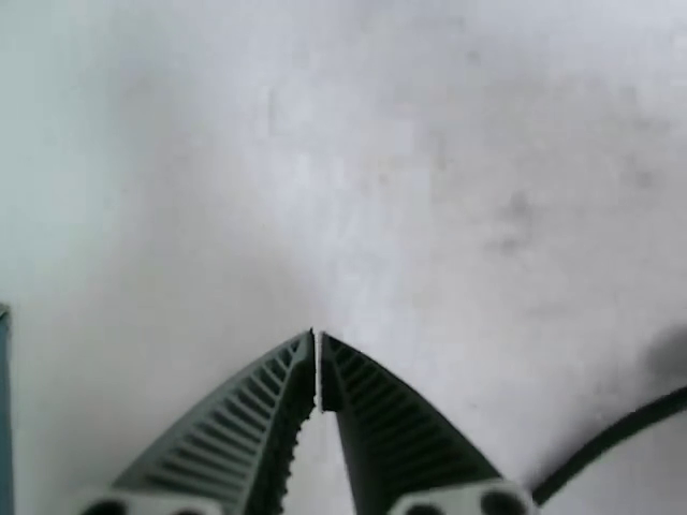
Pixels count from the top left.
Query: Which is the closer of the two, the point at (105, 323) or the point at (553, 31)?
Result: the point at (553, 31)
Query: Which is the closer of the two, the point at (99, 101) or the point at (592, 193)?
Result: the point at (592, 193)
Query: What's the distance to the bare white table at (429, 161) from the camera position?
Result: 14 cm
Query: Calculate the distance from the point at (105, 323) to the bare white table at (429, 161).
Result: 11 cm
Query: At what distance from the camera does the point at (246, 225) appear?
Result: 15 cm
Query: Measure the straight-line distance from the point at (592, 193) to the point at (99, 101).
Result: 15 cm
